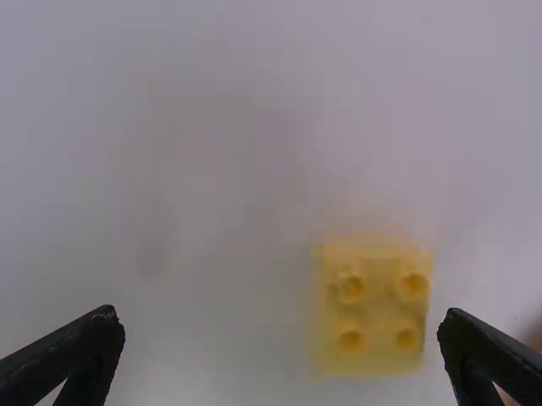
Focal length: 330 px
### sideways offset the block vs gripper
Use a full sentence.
The left/right displacement of the block relative to the tool tip is 2.6 cm right.

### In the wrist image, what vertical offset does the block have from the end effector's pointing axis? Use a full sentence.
Viewed through the wrist-mounted camera, the block is displaced vertically from the gripper's boresight by 1.1 cm up.

